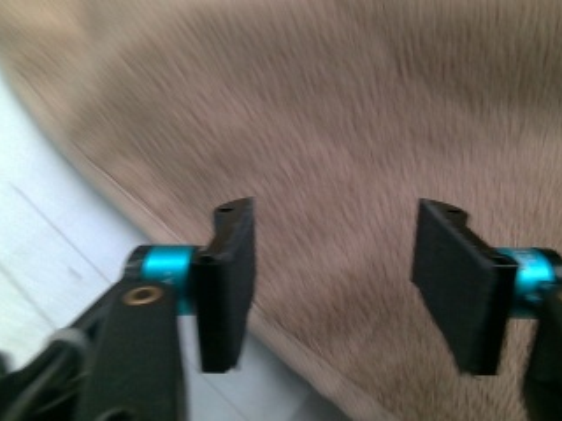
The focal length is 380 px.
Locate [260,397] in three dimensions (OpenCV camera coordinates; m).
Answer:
(-0.006, 0.054, 0.110)

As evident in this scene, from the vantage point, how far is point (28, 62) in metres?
0.167

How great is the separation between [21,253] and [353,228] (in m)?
0.110

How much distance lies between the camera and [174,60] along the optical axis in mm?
155

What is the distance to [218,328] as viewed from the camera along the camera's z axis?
0.246ft

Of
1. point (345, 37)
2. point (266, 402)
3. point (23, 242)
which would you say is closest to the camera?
point (266, 402)

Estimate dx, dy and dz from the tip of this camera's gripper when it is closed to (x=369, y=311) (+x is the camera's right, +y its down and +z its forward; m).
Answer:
(0.014, 0.025, 0.008)

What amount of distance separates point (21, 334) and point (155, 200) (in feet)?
0.185

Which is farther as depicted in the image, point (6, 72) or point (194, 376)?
point (6, 72)

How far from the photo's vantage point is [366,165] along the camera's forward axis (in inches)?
5.34

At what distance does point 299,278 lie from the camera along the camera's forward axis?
0.126 meters

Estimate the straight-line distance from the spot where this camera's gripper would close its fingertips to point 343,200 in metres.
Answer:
0.017

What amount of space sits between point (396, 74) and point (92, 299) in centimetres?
13.9

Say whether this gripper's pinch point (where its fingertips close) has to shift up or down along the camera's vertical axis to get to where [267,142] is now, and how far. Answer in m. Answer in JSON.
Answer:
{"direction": "up", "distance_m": 0.033}

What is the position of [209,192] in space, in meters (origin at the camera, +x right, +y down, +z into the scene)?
(-0.023, -0.006, 0.128)

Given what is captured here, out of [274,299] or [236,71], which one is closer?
[274,299]

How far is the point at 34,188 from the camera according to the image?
0.468 feet

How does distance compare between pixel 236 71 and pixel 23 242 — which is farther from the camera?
pixel 236 71

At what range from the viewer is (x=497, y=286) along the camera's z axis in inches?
2.67

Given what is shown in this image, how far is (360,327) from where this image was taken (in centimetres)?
12.0

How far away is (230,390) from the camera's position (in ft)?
0.363

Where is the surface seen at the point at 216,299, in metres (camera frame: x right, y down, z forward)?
(-0.012, 0.017, 0.074)

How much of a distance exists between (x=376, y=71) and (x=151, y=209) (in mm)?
104

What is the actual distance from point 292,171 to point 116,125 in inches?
2.85

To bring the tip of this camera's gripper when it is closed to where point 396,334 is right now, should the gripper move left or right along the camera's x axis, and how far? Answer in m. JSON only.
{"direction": "right", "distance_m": 0.022}

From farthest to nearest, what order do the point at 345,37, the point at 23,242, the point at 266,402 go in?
the point at 345,37 → the point at 23,242 → the point at 266,402

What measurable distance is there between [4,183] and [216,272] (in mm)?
115
